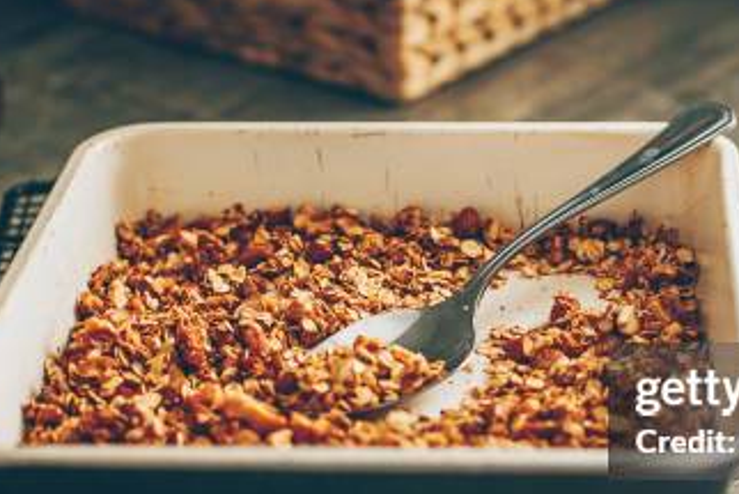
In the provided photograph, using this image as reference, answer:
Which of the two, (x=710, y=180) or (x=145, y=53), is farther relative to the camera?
(x=145, y=53)

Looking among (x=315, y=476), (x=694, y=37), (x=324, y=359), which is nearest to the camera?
(x=315, y=476)

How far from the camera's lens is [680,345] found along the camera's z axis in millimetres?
718

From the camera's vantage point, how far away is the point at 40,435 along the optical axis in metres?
0.68

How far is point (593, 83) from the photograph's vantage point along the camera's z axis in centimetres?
114

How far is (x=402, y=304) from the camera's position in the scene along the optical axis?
78cm

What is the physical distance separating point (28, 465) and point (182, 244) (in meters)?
0.24

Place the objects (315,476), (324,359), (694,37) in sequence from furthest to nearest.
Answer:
(694,37)
(324,359)
(315,476)

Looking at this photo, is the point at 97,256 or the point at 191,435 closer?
the point at 191,435

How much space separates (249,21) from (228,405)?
552 mm

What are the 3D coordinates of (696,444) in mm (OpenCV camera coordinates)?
(115, 70, 595)

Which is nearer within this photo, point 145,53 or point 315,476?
point 315,476

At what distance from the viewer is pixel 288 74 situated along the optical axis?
3.85ft

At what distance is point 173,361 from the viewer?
735 millimetres

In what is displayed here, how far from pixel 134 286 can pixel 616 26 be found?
1.82 ft

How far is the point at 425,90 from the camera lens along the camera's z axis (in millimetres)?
1126

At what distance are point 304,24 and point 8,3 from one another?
0.94 ft

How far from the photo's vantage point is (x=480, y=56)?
115 cm

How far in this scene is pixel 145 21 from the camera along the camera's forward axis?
48.6 inches

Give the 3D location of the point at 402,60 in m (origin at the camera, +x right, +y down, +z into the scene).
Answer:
(0.02, -0.12, 1.09)

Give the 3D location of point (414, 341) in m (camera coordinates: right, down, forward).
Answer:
(0.02, 0.04, 0.75)

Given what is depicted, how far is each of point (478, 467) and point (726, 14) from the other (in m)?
0.75

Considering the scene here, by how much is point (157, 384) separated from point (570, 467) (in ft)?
0.69
